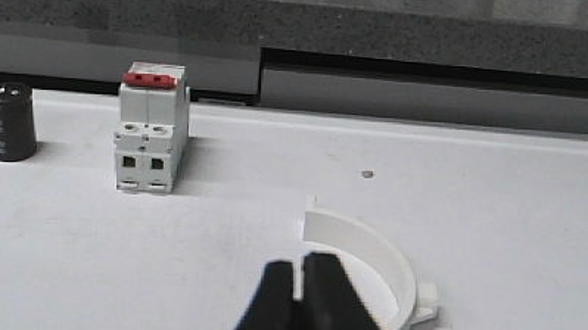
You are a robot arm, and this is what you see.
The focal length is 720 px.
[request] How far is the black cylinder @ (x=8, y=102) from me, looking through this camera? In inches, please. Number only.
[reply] 18.3
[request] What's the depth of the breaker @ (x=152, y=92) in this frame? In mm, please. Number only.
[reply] 453
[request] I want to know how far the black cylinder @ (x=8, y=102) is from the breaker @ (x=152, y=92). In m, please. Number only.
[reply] 0.094
